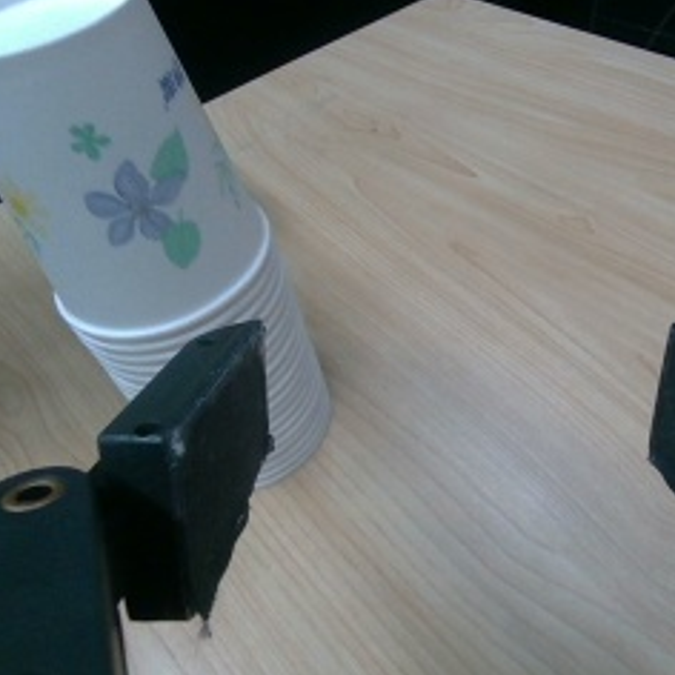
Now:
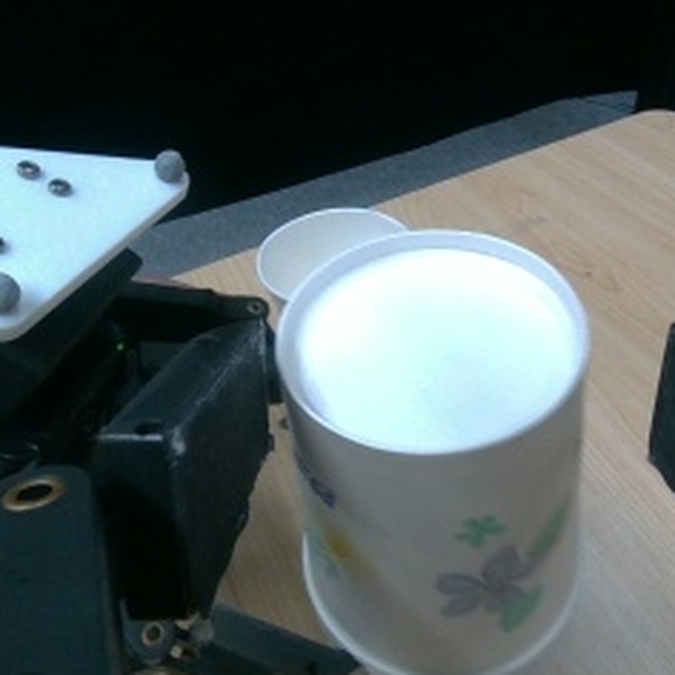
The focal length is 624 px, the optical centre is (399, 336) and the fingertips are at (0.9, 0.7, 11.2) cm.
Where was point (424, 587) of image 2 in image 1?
[82, 212]
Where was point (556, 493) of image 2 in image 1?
[159, 120]
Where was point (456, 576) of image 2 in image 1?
[97, 194]
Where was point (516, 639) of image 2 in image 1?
[198, 278]
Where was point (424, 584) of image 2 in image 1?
[80, 209]
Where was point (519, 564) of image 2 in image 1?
[149, 186]
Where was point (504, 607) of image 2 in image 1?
[161, 235]
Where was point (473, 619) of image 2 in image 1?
[139, 247]
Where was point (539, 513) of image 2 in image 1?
[144, 132]
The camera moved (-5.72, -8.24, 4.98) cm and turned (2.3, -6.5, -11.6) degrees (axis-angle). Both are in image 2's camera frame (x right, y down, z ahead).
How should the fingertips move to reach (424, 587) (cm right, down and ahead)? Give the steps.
Same point in image 1: (82, 212)
Lens distortion: small
Corrected for the turn = (82, 212) rotated by (-2.3, 6.5, 11.6) degrees = (195, 192)
Disparity in y = 192 - 587 = -395 px
Pixels from centre = 192 - 336 = -144 px
Depth = (focal length * move down - pixels from centre * move ahead) / disparity = (624 * (-8.24) - (-144) * 4.98) / (-395) = (-5141.76 - (-717.12)) / (-395) = -4424.64 / (-395) = 11.2 cm
Right of the camera = (x - centre x) * depth / focal length = (424 - 399) * 11.2 / 624 = 0.4 cm
Down from the camera = (y - centre y) * depth / focal length = (587 - 336) * 11.2 / 624 = 4.5 cm
From the fingertips = (right, down, depth) - fingertips = (0.4, 4.5, 11.2) - (0.9, 0.7, 11.2) = (-0.5, 3.8, 0.0) cm
Between the fingers? no
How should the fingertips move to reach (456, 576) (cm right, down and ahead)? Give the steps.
Same point in image 1: (97, 194)
Lens distortion: small
Corrected for the turn = (97, 194) rotated by (-2.3, 6.5, 11.6) degrees = (212, 178)
Disparity in y = 178 - 576 = -398 px
Pixels from centre = 178 - 336 = -158 px
Depth = (focal length * move down - pixels from centre * move ahead) / disparity = (624 * (-8.24) - (-158) * 4.98) / (-398) = (-5141.76 - (-786.84)) / (-398) = -4354.92 / (-398) = 10.9 cm
Right of the camera = (x - centre x) * depth / focal length = (456 - 399) * 10.9 / 624 = 1.0 cm
Down from the camera = (y - centre y) * depth / focal length = (576 - 336) * 10.9 / 624 = 4.2 cm
From the fingertips = (right, down, depth) - fingertips = (1.0, 4.2, 10.9) - (0.9, 0.7, 11.2) = (0.1, 3.5, -0.3) cm
Between the fingers? no
